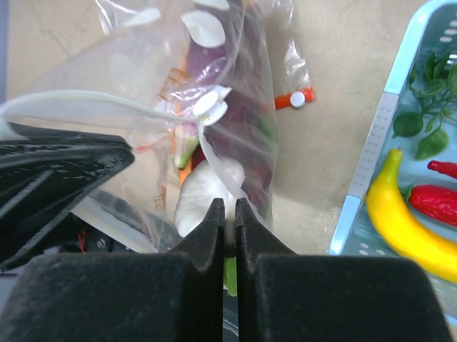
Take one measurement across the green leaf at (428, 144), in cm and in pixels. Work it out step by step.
Physical size ~ 1.9 cm
Edges: (424, 138), (436, 154)
Size in pixels = sqrt((436 - 424)**2 + (154 - 138)**2) = 20 px
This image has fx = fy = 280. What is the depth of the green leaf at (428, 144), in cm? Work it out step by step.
Distance from the camera = focal length * physical size / size in pixels = 280 * 1.9 / 20 = 26.6 cm
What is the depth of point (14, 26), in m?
0.524
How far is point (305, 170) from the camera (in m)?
0.313
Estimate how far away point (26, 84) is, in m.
0.530
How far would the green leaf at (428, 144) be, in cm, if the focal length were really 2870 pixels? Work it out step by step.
Distance from the camera = focal length * physical size / size in pixels = 2870 * 1.9 / 20 = 272.6 cm
